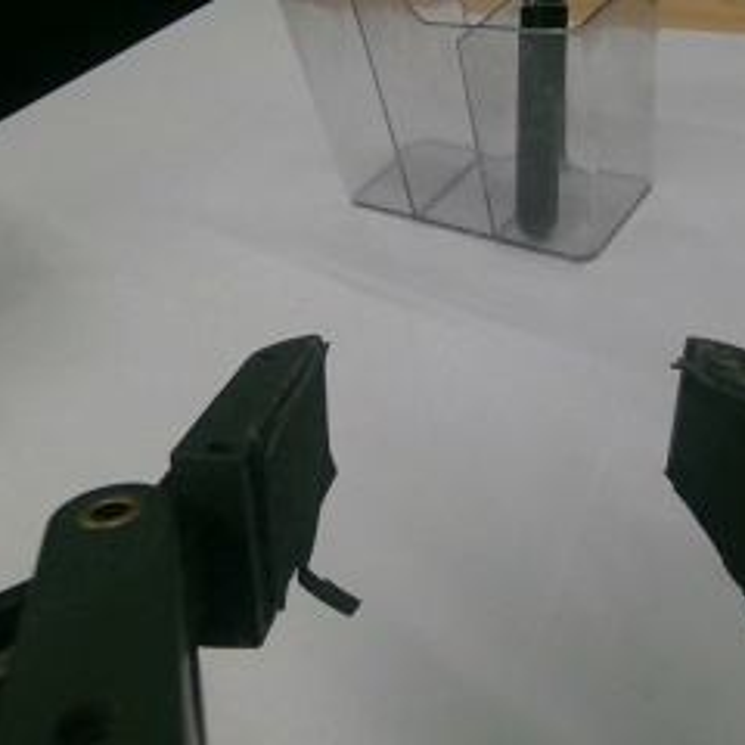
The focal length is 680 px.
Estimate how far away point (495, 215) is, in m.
0.261
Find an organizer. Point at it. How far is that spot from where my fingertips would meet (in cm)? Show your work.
Where the fingertips would meet: pixel (502, 411), depth ≈ 11.2 cm
Organizer: pixel (485, 100), depth ≈ 22.3 cm
Ahead = object depth - fingertip depth = 22.3 - 11.2 = 11.1 cm
Right of the fingertips ≈ 0.3 cm
Down from the fingertips ≈ -9.6 cm
Total distance = √(ahead² + right² + down²) = √(11.1² + 0.3² + (-9.6)²) = 14.7 cm
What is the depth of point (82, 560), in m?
0.062
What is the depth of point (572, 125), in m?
0.213
